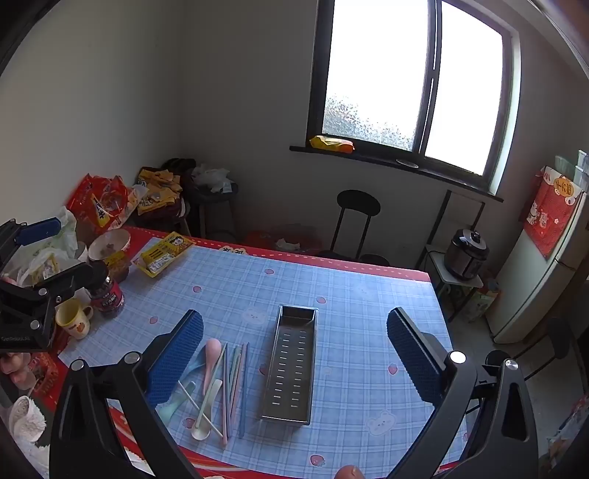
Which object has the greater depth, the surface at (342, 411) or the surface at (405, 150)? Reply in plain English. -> In terms of distance to the camera, between the surface at (342, 411) and the surface at (405, 150) the larger belongs to the surface at (405, 150).
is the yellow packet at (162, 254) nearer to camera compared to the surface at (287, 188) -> yes
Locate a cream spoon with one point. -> (206, 409)
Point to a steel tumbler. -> This photo doesn't show any steel tumbler.
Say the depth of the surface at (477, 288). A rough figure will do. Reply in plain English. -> The camera is separated from the surface at (477, 288) by 115 cm.
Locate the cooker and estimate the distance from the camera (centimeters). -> (466, 254), 104 cm
